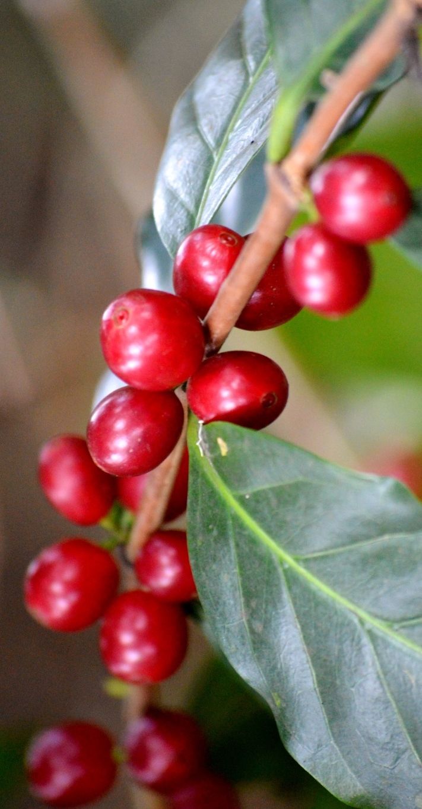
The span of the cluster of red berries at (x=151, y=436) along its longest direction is 11 centimetres.
